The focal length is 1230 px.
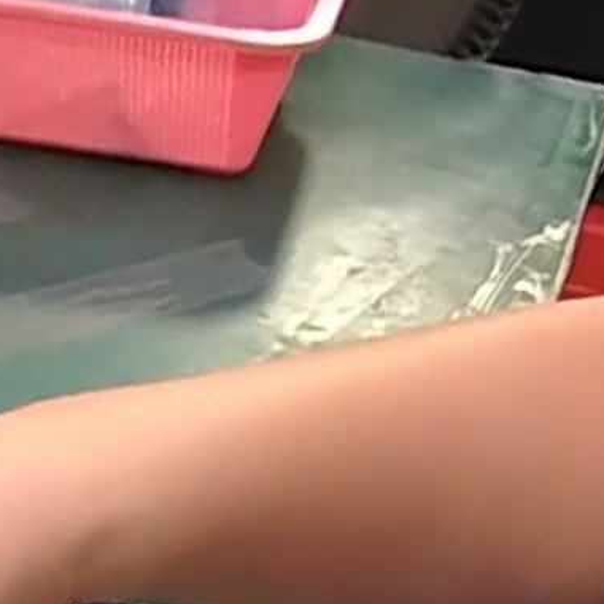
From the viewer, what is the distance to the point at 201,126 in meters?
0.606

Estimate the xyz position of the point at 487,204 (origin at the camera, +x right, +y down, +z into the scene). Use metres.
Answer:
(0.093, -0.048, 0.651)

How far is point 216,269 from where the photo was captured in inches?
21.32

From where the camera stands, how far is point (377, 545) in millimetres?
296

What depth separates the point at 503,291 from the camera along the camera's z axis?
56.4 centimetres

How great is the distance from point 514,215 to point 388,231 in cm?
7.6

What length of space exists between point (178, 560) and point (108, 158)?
393 mm

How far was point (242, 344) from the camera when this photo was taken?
49.3cm

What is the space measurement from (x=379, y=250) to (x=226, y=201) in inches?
3.24

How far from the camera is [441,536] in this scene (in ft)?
0.979

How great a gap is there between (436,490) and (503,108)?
1.729 ft

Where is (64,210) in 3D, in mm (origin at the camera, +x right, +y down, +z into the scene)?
(-111, -42, 577)

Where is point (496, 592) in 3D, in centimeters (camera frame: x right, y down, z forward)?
(4.9, 7.3, 30.9)

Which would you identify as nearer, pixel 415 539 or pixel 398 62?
pixel 415 539

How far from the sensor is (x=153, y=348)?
47.9 centimetres

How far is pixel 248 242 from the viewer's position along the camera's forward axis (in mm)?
570

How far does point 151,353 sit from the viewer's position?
18.71 inches

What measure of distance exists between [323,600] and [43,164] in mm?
374

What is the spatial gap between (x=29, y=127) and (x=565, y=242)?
0.270 m
